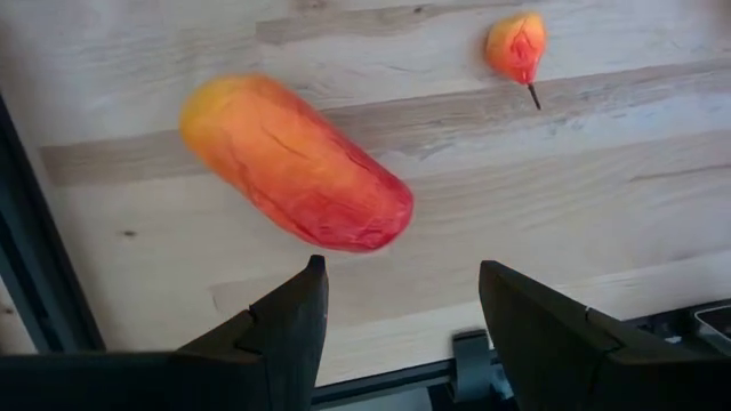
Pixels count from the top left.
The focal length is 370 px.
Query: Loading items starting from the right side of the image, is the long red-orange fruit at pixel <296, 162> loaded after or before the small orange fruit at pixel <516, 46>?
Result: after
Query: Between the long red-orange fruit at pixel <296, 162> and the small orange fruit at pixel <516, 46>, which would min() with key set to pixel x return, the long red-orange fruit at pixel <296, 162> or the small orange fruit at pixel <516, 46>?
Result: the long red-orange fruit
